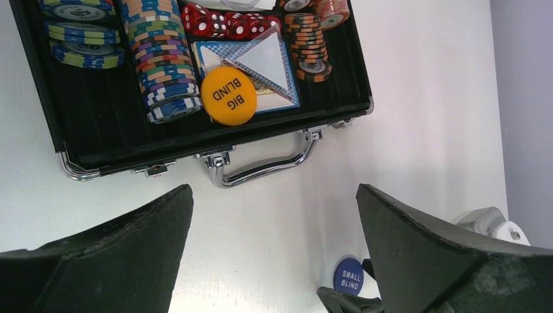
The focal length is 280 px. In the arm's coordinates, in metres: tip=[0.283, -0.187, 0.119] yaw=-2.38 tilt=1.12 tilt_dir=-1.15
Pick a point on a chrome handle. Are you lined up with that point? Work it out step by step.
Chrome handle: at (218, 158)
Spot straight below the gripper: (202, 192)
Error right in the picture ≈ 0.003 m
Error up in the picture ≈ 0.028 m
Picture right, in the arm's axes = (cos(yaw), sin(yaw)) = (cos(-2.38), sin(-2.38)) = (-0.724, -0.690)
Picture up, in the arm's axes = (-sin(yaw), cos(yaw)) = (0.690, -0.724)
Move = error right * picture right + error up * picture up = 0.003 * (-0.724, -0.690) + 0.028 * (0.690, -0.724) = (0.017, -0.022) m
Goal = tip + move = (0.283, -0.187) + (0.017, -0.022) = (0.300, -0.209) m
Length of the move = sqrt(0.017^2 + (-0.022)^2) = 0.028 m
Lined up (within 0.02 m)? 0.028 >= 0.02, so no
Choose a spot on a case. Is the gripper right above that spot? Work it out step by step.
Case: at (108, 143)
Spot straight below the gripper: (202, 192)
Error right in the picture ≈ -0.073 m
Error up in the picture ≈ 0.035 m
Picture right, in the arm's axes = (cos(yaw), sin(yaw)) = (cos(-2.38), sin(-2.38)) = (-0.724, -0.690)
Picture up, in the arm's axes = (-sin(yaw), cos(yaw)) = (0.690, -0.724)
Move = error right * picture right + error up * picture up = -0.073 * (-0.724, -0.690) + 0.035 * (0.690, -0.724) = (0.077, 0.025) m
Goal = tip + move = (0.283, -0.187) + (0.077, 0.025) = (0.360, -0.162) m
Length of the move = sqrt(0.077^2 + 0.025^2) = 0.081 m
Lined up (within 0.02 m)? 0.081 >= 0.02, so no
